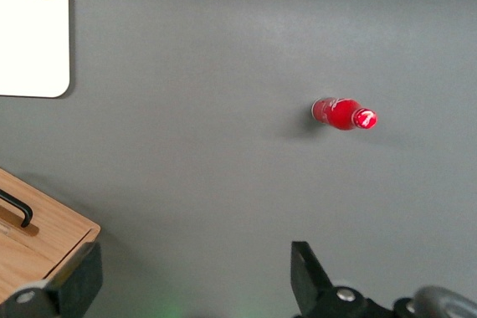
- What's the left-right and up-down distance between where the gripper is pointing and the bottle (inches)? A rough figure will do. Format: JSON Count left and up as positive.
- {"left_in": -8, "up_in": 2}
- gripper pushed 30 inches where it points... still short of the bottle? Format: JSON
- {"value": false}
